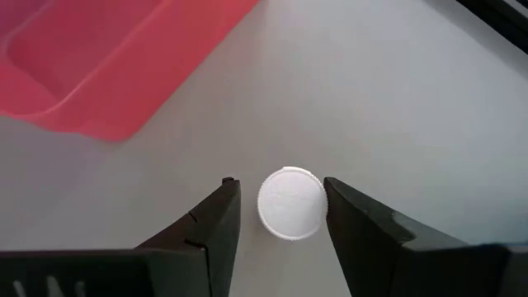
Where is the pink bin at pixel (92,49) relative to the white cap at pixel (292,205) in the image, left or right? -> left
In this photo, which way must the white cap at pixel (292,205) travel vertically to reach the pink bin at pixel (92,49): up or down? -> up
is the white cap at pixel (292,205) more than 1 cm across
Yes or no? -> yes
